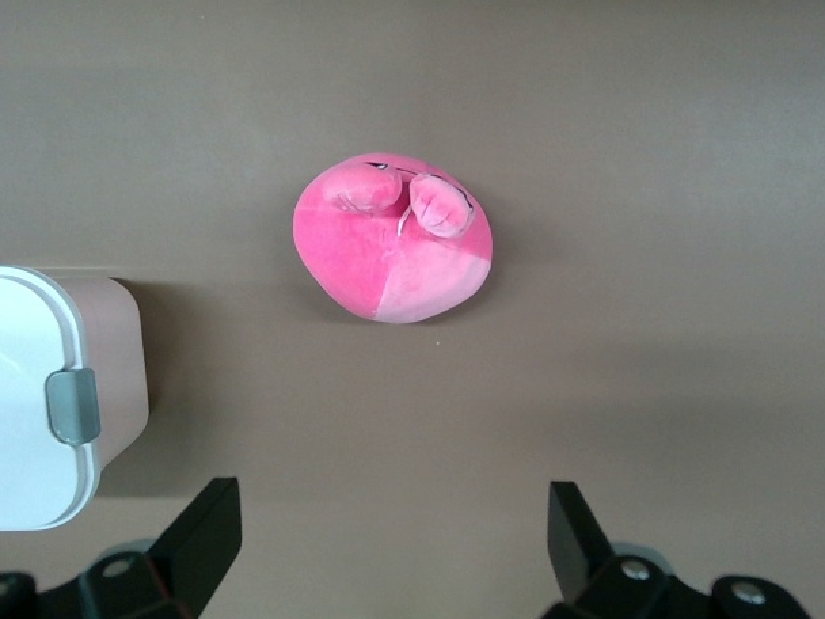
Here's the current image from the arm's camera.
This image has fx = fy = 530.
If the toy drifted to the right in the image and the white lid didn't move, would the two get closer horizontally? no
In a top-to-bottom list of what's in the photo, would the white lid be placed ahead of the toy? no
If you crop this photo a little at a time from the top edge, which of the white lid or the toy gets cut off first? the toy
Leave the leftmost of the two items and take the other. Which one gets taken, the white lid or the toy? the toy
